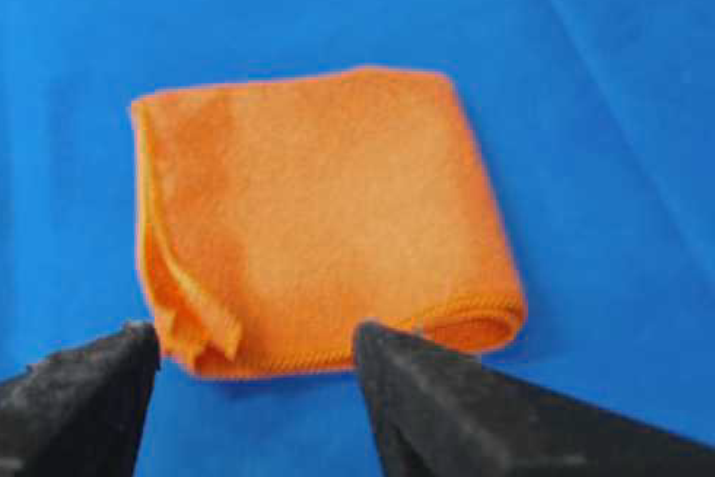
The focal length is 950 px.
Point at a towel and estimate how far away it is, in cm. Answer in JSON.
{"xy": [311, 206], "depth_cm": 38.9}
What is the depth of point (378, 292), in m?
0.361
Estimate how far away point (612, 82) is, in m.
0.431
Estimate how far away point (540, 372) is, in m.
0.344
